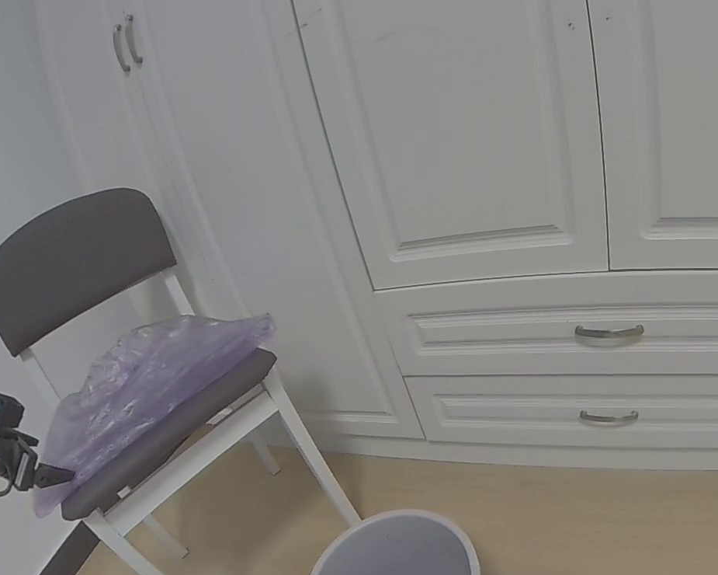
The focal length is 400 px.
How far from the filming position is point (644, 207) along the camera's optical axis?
17.94 inches

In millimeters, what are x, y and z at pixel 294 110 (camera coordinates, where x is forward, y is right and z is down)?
(668, -112, -282)

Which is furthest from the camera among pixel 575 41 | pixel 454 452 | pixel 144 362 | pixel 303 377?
pixel 303 377

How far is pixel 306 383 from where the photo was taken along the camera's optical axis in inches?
37.28

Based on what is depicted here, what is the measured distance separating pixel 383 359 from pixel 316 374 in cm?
19.3

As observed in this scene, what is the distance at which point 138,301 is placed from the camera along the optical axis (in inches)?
44.77

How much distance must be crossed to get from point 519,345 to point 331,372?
16.71 inches

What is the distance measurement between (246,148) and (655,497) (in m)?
1.00

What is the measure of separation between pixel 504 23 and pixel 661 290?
42.3 cm

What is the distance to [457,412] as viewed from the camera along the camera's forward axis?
76.7cm

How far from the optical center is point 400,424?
33.98 inches

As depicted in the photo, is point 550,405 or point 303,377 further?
point 303,377

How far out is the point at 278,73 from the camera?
65.5 centimetres

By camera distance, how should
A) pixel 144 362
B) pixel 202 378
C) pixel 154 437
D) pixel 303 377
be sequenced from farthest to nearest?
pixel 303 377
pixel 144 362
pixel 202 378
pixel 154 437

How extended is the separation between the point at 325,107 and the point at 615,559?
2.888ft

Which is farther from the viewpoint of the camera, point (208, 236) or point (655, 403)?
point (208, 236)

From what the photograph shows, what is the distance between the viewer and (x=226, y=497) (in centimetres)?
104.3

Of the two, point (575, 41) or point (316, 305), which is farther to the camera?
point (316, 305)

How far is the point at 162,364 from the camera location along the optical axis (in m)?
0.61

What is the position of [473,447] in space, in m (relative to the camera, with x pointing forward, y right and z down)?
(0.793, 0.237, 0.339)

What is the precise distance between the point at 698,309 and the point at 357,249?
560mm

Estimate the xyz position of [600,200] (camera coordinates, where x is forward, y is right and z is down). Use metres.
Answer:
(0.486, 0.314, -0.133)

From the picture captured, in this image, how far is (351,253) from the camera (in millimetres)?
727
